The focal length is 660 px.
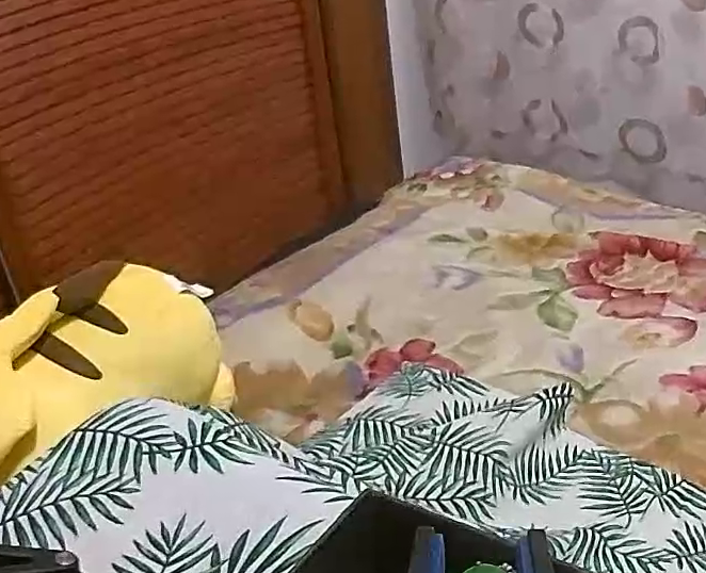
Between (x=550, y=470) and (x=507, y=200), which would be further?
(x=507, y=200)

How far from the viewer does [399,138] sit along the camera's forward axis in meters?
2.324

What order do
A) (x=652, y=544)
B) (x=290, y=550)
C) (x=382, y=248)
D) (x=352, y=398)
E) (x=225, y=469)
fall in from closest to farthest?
1. (x=290, y=550)
2. (x=225, y=469)
3. (x=652, y=544)
4. (x=352, y=398)
5. (x=382, y=248)

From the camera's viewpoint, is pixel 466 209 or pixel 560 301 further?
pixel 466 209

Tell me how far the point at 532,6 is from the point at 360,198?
93.5 centimetres

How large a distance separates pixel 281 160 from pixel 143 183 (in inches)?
12.29

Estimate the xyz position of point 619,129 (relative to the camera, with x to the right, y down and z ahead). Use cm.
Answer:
(79.7, -51.0, 188.2)

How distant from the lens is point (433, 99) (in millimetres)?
2268

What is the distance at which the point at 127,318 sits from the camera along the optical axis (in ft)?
2.349

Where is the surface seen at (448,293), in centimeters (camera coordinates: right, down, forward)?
(15.1, 1.1, 104.2)

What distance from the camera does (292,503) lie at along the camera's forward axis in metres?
0.331

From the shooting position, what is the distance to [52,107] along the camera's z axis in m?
0.865

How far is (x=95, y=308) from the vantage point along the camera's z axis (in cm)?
71.8

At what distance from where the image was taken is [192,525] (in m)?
0.335

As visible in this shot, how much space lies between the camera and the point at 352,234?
4.067ft

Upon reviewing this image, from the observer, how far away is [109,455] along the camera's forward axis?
404 mm

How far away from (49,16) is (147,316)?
48.7 centimetres

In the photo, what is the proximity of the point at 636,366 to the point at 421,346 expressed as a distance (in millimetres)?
300

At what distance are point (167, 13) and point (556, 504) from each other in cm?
92.1

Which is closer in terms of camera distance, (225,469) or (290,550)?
(290,550)

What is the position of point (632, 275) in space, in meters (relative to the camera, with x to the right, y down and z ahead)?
(0.461, -0.027, 1.026)

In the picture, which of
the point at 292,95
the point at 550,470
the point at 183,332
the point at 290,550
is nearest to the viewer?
the point at 290,550

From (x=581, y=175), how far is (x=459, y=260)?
1.113 meters
